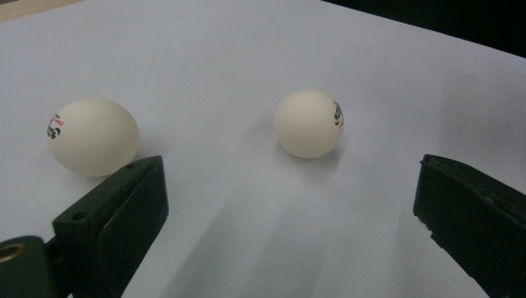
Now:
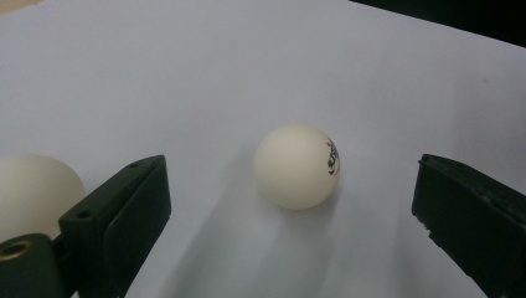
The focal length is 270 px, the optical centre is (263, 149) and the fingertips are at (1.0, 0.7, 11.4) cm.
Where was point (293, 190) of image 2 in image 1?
[306, 138]
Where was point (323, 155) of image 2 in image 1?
[330, 110]
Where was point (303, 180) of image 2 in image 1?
[314, 129]
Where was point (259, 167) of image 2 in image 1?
[279, 122]
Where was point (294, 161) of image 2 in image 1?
[307, 114]
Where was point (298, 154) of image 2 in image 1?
[310, 108]
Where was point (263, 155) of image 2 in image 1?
[282, 112]
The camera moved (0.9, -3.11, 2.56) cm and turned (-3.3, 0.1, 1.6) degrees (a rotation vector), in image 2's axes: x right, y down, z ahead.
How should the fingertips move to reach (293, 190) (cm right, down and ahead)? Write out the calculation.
Same point in image 1: (306, 138)
Lens distortion: small
With the camera's turn undone = (306, 138) rotated by (3.3, -0.1, -1.6) degrees = (305, 121)
Parallax in y = 121 - 190 = -69 px
Pixels from centre = 121 - 149 = -28 px
Depth = (focal length · move down - pixels from centre · move ahead) / parallax = (270 · (-3.11) - (-28) · 2.56) / (-69) = (-839.7 - (-71.68)) / (-69) = -768.02 / (-69) = 11.1 cm
Right of the camera = (x - centre x) · depth / focal length = (293 - 263) · 11.1 / 270 = 1.2 cm
Down from the camera = (y - centre y) · depth / focal length = (190 - 149) · 11.1 / 270 = 1.7 cm
Offset = (right, down, depth) - fingertips = (1.2, 1.7, 11.1) - (1.0, 0.7, 11.4) = (0.2, 1.0, -0.3) cm
Would the fingertips close on that exact spot? yes
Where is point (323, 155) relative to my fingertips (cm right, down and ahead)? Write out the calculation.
Same point in image 1: (330, 110)
Lens distortion: small
With the camera's turn undone = (330, 110) rotated by (3.3, -0.1, -1.6) degrees = (329, 92)
Parallax in y = 92 - 155 = -63 px
Pixels from centre = 92 - 149 = -57 px
Depth = (focal length · move down - pixels from centre · move ahead) / parallax = (270 · (-3.11) - (-57) · 2.56) / (-63) = (-839.7 - (-145.92)) / (-63) = -693.78 / (-63) = 11.0 cm
Right of the camera = (x - centre x) · depth / focal length = (323 - 263) · 11.0 / 270 = 2.4 cm
Down from the camera = (y - centre y) · depth / focal length = (155 - 149) · 11.0 / 270 = 0.2 cm
Offset = (right, down, depth) - fingertips = (2.4, 0.2, 11.0) - (1.0, 0.7, 11.4) = (1.4, -0.5, -0.4) cm
Would the fingertips close on that exact spot? yes
